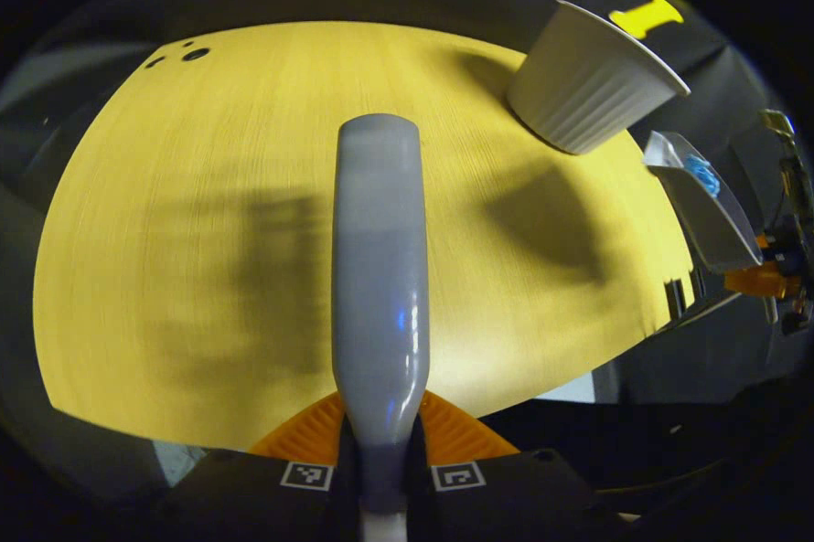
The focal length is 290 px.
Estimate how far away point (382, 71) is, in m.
0.330
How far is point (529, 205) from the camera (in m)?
0.294
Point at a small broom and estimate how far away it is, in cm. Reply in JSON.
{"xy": [380, 272], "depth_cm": 10.5}
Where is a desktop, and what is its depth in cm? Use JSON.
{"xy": [183, 245], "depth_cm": 21.5}
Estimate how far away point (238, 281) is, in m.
0.216
